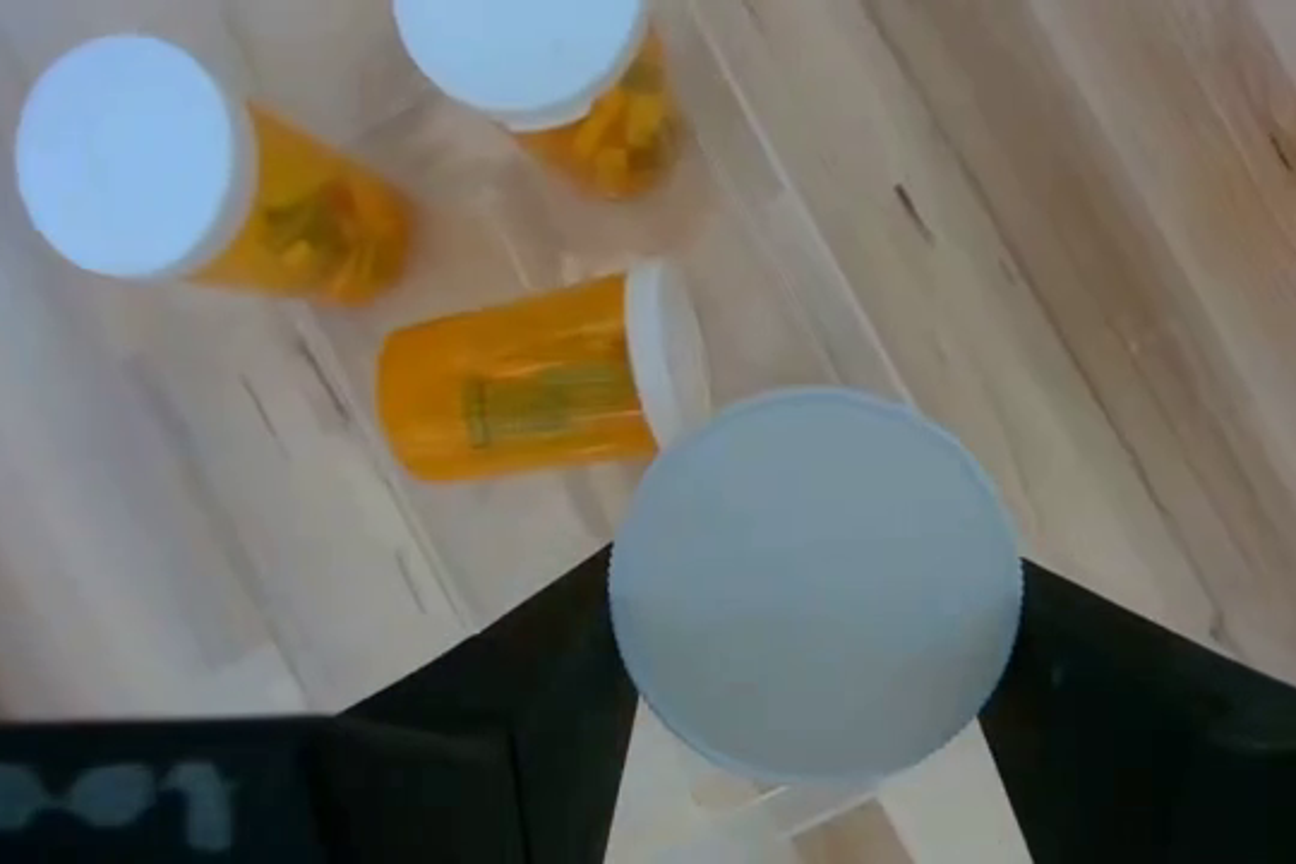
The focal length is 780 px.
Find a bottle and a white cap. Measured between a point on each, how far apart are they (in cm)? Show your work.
Bottle: pixel (178, 188), depth ~ 14.4 cm
White cap: pixel (135, 135), depth ~ 14.4 cm
Difference in the image plane ~ 1.3 cm
Depth difference = 14.4 - 14.4 = 0.0 cm
Total distance = sqrt(difference in the image plane**2 + depth difference**2) = sqrt(1.3**2 + 0.0**2) = 1.3 cm
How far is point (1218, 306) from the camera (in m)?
0.191
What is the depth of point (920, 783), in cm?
20.2
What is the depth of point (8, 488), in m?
0.228
